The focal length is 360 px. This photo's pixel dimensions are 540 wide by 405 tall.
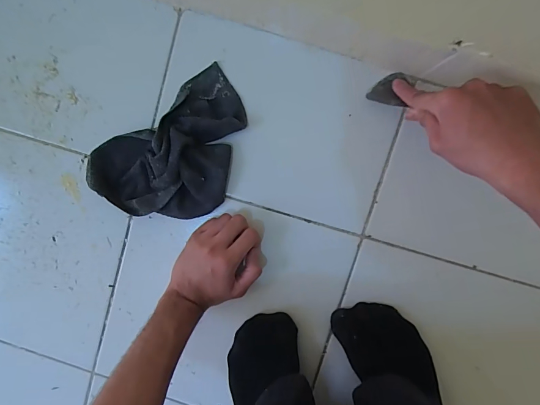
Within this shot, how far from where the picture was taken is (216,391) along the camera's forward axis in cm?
50.3

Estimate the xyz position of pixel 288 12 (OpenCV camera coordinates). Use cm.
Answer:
(2.1, -22.6, 43.2)

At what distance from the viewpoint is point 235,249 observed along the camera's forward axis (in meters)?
0.43

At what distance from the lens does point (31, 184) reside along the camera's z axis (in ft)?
1.54

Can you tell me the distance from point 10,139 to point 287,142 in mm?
374

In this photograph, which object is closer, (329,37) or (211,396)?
(329,37)

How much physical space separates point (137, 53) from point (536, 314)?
592 millimetres

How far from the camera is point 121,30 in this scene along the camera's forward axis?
1.466ft

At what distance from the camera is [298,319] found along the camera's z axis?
47.9cm

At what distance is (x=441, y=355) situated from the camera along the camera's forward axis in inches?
18.74

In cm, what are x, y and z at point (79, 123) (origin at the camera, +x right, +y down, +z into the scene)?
(-25.3, -10.5, 45.6)

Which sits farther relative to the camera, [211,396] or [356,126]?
[211,396]

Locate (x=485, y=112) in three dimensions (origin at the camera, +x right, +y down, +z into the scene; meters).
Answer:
(0.186, -0.078, 0.331)

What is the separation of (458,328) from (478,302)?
0.134 feet

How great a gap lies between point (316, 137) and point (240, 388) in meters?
0.34

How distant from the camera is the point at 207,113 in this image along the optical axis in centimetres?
44.3

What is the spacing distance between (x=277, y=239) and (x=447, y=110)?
238mm

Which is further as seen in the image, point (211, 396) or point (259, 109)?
point (211, 396)

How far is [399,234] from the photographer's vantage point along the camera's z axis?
46.4 cm

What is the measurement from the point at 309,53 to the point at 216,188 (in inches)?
7.90

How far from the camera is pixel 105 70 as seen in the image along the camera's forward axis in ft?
1.48
